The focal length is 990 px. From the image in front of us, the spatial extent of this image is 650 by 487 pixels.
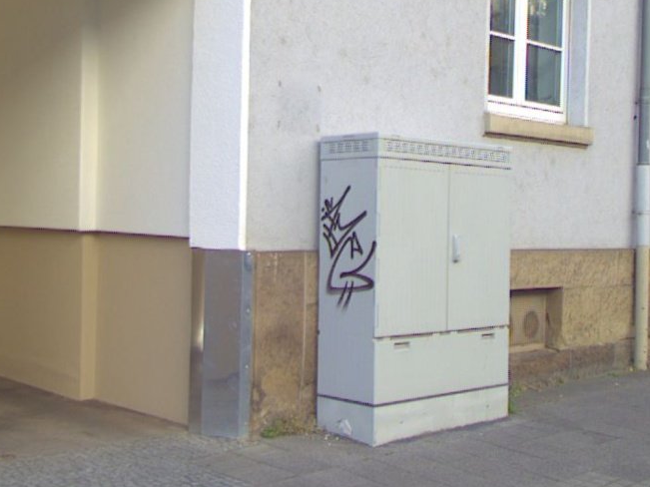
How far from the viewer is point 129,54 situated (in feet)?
22.3

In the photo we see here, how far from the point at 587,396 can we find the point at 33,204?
4468 mm

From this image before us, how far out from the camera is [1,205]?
7.87 m

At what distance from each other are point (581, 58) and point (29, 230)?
16.0ft

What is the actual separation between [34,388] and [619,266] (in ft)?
17.0

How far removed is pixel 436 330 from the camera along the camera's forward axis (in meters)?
6.42

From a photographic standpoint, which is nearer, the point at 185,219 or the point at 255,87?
the point at 255,87

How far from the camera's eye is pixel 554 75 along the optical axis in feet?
29.5

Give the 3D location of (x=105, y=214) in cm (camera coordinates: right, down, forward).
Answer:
(-158, -20, 701)

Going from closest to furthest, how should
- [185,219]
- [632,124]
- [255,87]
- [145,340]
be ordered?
[255,87] < [185,219] < [145,340] < [632,124]

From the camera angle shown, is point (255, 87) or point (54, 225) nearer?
point (255, 87)

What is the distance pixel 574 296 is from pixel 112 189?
4022 millimetres

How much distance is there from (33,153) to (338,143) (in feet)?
8.63

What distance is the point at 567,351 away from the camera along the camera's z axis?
8.53 m

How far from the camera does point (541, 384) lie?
8.05 m

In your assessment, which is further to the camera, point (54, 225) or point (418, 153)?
point (54, 225)

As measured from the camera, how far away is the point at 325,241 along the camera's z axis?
6.32 metres

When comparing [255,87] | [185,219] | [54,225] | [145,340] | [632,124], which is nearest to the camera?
[255,87]

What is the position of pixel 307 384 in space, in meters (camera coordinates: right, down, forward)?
(-0.13, 0.87, 6.38)

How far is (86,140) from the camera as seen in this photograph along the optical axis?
7042 millimetres

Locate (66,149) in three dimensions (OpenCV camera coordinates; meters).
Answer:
(-1.90, -0.66, 7.15)

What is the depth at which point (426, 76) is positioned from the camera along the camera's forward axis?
7140 millimetres

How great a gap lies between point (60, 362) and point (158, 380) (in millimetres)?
1102
